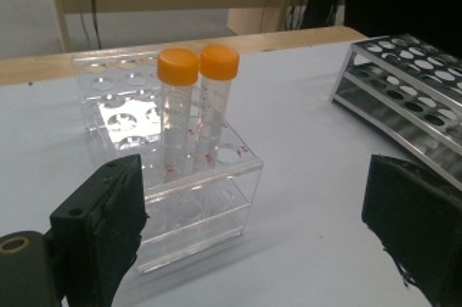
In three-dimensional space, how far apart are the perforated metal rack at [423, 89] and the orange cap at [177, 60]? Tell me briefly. Looks like 24.7 cm.
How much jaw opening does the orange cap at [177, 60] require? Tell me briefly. Around 1.9 cm, I'd say.
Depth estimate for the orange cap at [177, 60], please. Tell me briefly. 15.2 cm or so.
